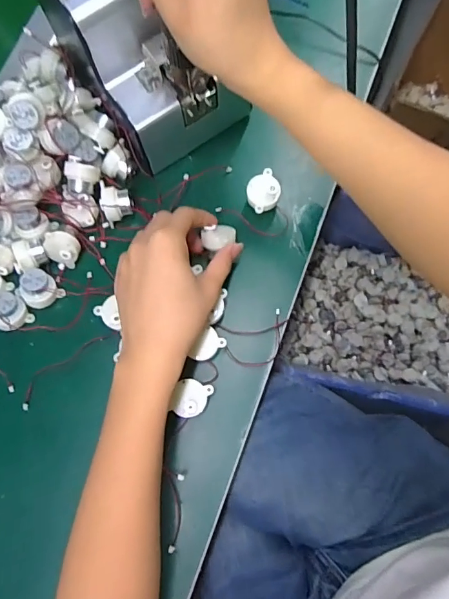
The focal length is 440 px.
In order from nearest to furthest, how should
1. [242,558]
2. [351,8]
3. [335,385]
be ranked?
[351,8] → [242,558] → [335,385]

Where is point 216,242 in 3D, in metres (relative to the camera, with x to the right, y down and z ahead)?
(-0.007, -0.052, 0.396)

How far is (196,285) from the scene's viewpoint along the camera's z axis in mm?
347

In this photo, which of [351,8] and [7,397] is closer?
[351,8]

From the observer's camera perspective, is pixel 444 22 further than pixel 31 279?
Yes

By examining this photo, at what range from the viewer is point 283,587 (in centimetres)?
46.9

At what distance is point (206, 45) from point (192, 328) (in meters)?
0.19

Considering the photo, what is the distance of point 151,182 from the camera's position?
1.438 feet

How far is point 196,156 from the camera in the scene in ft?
1.49

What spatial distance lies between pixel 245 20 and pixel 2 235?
294 mm

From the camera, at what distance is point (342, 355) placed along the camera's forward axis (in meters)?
1.05

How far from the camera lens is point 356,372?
1046 mm

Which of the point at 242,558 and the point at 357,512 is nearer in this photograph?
the point at 357,512

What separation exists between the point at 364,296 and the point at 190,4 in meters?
0.89

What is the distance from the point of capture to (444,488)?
17.76 inches

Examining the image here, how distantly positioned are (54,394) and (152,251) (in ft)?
0.60

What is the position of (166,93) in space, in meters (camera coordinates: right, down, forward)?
(-0.051, -0.180, 0.381)

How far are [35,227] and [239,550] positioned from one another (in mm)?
414

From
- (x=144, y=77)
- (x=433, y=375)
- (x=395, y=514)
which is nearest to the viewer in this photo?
(x=144, y=77)

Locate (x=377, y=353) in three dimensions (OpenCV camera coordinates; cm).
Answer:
(36.5, 12.9, 104.6)

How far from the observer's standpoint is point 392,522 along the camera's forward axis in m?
0.44

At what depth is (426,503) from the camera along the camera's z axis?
1.465 feet

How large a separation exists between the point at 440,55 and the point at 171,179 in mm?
1084
